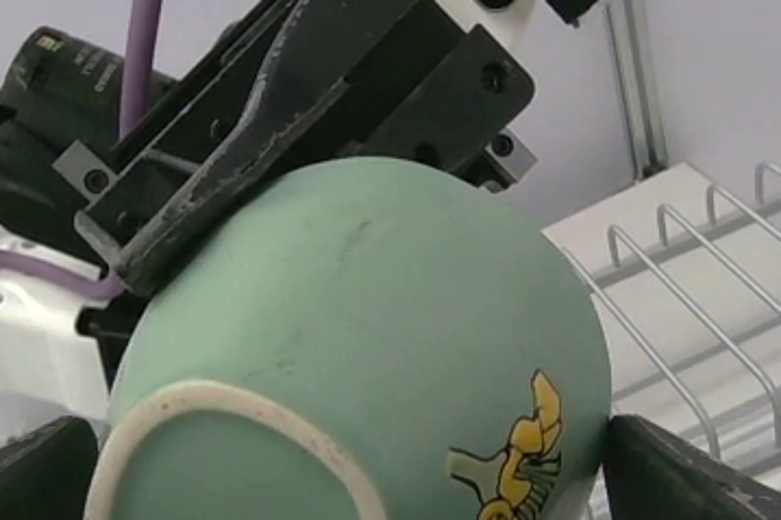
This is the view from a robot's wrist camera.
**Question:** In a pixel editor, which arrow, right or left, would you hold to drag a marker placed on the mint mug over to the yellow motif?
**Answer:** right

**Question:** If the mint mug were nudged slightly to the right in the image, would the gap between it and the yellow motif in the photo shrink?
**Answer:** yes

